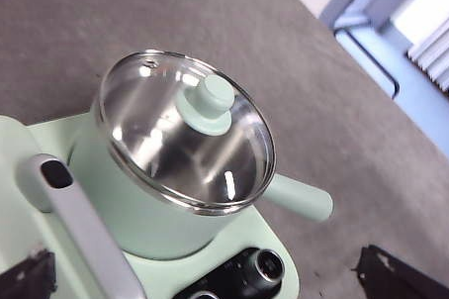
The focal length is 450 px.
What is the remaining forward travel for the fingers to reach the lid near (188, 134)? 212 millimeters
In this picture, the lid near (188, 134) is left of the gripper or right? Left
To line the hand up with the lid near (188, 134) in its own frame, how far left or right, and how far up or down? Left by 16 millimeters; down by 32 millimeters
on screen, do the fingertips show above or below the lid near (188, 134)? Below
